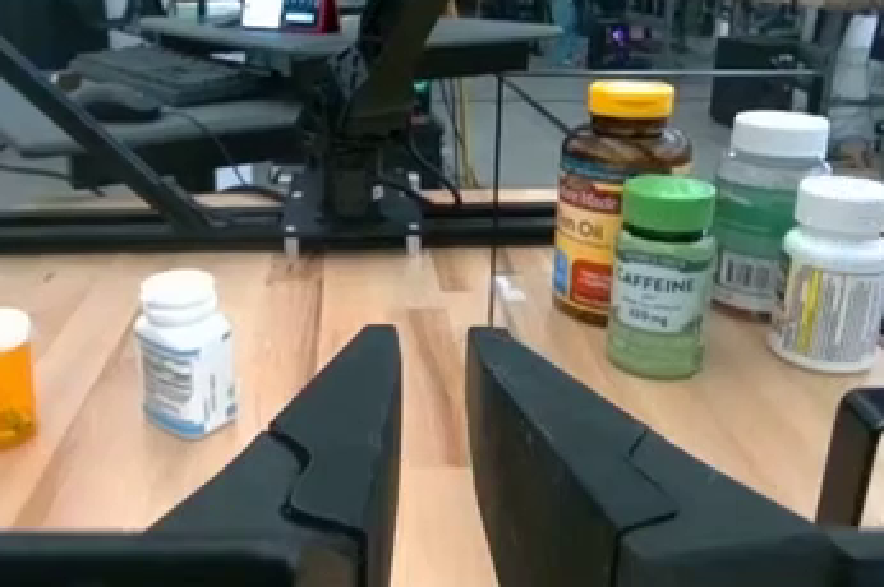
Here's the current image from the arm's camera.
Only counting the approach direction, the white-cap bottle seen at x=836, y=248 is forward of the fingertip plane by 280 mm.
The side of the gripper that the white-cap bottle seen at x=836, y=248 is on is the right.
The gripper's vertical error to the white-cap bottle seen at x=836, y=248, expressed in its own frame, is 104 mm down.
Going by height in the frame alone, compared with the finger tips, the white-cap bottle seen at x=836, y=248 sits higher.
